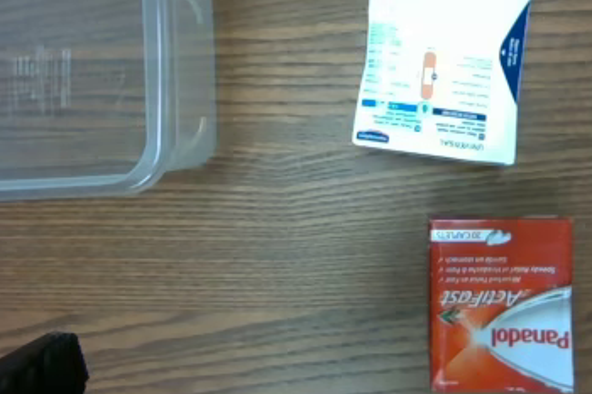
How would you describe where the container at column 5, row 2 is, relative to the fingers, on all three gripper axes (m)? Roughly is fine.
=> 0.21 m to the left, 0.02 m up, 0.28 m forward.
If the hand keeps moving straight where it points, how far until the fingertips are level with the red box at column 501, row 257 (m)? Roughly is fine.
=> 0.16 m.
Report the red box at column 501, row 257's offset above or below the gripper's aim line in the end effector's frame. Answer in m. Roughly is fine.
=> 0.08 m down.
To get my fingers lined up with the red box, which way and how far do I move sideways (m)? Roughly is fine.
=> 0.08 m to the right.
